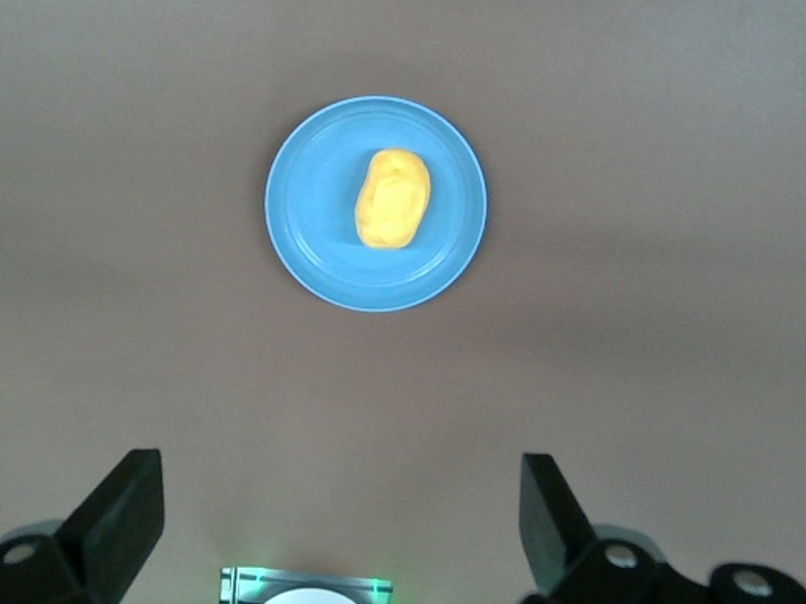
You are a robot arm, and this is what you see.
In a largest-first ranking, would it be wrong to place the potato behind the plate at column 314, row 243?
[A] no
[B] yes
[A]
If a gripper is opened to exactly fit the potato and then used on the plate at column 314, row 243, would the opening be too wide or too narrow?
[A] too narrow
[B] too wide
[A]
